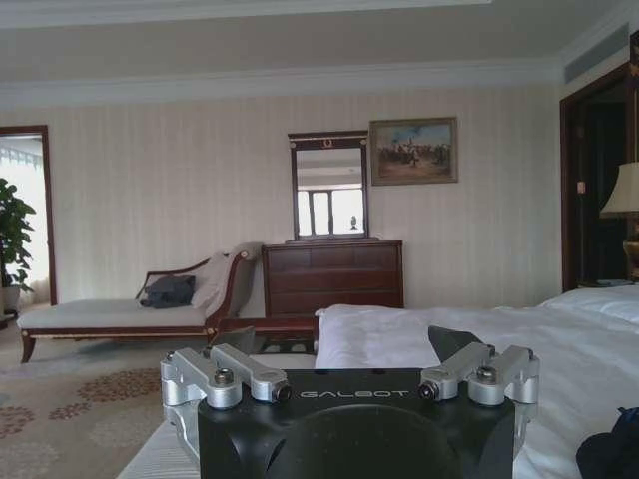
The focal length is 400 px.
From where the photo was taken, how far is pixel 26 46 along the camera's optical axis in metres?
3.011

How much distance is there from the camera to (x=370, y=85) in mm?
3638

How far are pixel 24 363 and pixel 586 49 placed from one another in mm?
5129

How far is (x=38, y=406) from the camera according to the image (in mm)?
2274

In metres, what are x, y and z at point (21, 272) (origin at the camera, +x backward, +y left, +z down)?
(-4.775, 3.673, 0.335)

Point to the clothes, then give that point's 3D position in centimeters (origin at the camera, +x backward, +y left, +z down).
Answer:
(609, 453), at (-53.3, -39.2, 28.4)

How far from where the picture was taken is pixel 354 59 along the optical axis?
346.0cm

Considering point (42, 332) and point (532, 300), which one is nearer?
point (42, 332)

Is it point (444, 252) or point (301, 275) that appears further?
point (444, 252)

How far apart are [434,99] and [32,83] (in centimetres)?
379.3

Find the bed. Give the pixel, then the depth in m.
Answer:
(399,334), 1.254 m

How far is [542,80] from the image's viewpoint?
3590 millimetres

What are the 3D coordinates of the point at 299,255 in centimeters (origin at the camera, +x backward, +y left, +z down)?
(-322.8, 18.3, 8.6)

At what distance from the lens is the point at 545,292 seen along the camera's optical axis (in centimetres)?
364.8

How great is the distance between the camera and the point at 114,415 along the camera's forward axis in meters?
2.132

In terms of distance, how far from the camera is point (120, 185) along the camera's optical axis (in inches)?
146.79

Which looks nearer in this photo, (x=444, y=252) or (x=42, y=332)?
(x=42, y=332)

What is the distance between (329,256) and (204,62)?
2.013 m

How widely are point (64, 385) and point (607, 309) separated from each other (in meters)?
3.069
